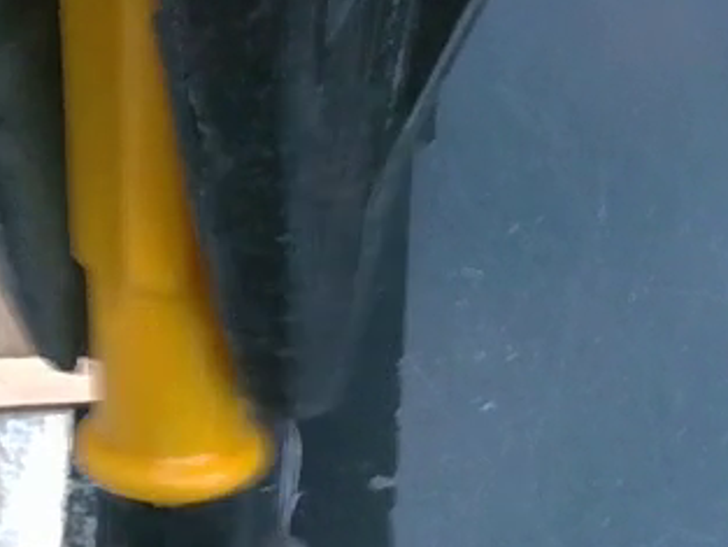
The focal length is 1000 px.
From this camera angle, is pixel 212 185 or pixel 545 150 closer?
pixel 212 185

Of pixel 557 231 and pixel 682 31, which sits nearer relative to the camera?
pixel 557 231

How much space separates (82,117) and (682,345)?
0.46 metres

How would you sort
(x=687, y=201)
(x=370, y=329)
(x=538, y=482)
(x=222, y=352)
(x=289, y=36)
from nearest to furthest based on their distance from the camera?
1. (x=289, y=36)
2. (x=222, y=352)
3. (x=370, y=329)
4. (x=538, y=482)
5. (x=687, y=201)

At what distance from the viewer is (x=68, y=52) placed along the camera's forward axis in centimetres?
8.0

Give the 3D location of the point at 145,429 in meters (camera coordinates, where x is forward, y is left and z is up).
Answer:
(0.090, 0.020, -0.014)

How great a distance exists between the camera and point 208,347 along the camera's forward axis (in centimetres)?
8.9

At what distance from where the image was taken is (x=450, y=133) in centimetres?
44.4

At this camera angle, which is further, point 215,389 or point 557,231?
point 557,231

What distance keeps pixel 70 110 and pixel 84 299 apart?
0.060ft

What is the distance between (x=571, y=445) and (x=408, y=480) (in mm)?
91

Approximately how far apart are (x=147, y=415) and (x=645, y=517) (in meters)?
0.41

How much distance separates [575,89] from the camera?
1.628ft

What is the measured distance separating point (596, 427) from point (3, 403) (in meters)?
0.27

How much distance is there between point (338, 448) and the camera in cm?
37.4

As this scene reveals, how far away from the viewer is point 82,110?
81 mm

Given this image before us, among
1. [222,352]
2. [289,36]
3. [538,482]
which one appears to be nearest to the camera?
[289,36]

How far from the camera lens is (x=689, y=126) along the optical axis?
0.54m

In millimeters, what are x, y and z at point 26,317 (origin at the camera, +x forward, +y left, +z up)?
(92, 32, -4)

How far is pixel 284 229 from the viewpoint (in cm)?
7.7

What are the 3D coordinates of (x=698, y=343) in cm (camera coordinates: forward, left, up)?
(50.9, -16.4, -3.6)

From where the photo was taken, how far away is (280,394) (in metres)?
0.09

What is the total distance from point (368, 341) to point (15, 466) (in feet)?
0.48
